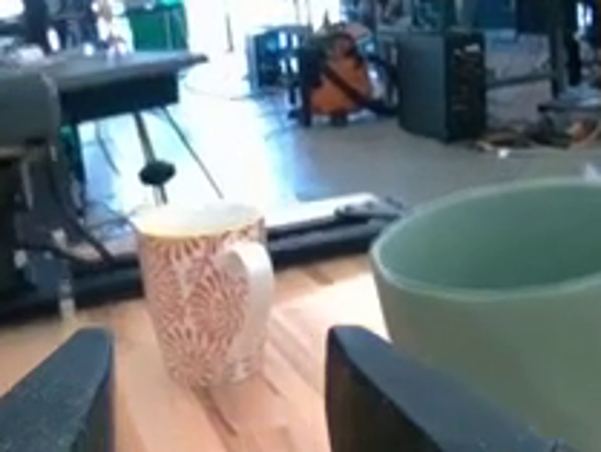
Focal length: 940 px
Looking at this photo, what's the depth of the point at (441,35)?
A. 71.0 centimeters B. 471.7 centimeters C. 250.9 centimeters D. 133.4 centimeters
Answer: B
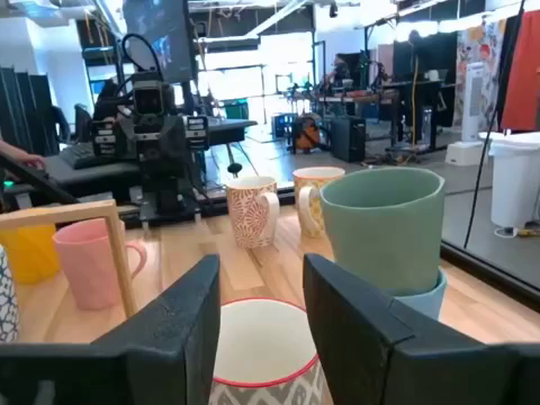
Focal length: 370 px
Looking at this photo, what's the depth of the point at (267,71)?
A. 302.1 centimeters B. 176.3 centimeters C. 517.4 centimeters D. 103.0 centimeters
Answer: C
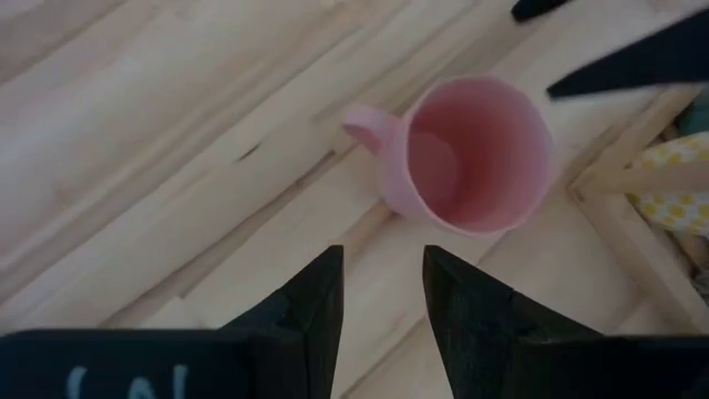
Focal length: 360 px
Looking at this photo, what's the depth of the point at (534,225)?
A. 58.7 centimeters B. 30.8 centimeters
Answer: B
